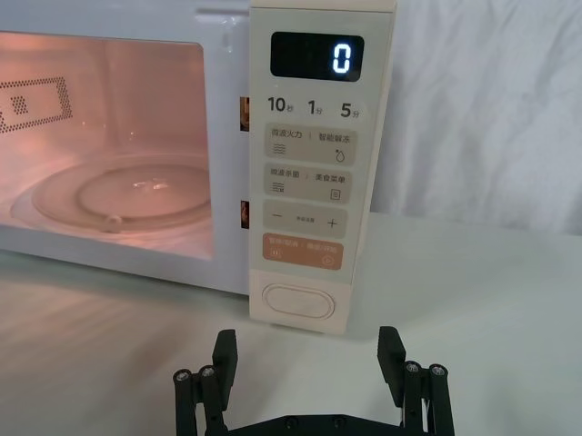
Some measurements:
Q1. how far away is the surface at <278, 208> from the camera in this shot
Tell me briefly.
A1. 9.8 inches, roughly.

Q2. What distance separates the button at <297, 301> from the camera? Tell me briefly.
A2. Maybe 11.1 inches.

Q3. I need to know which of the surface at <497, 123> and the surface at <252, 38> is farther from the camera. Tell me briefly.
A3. The surface at <497, 123> is more distant.

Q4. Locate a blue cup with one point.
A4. I can't see the blue cup here.

